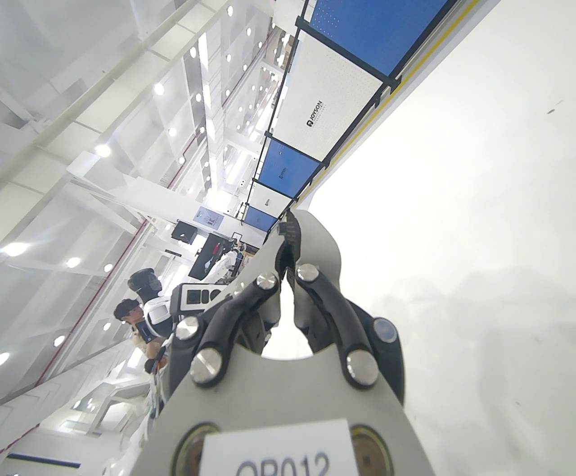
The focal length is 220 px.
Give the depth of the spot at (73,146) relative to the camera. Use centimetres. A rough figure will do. 444 cm
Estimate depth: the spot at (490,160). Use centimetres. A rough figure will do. 17 cm
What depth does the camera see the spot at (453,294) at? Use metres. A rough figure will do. 0.16 m
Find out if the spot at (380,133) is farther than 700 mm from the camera nope
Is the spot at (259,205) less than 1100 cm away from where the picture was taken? yep
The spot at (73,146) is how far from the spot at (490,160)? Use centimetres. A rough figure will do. 684 cm
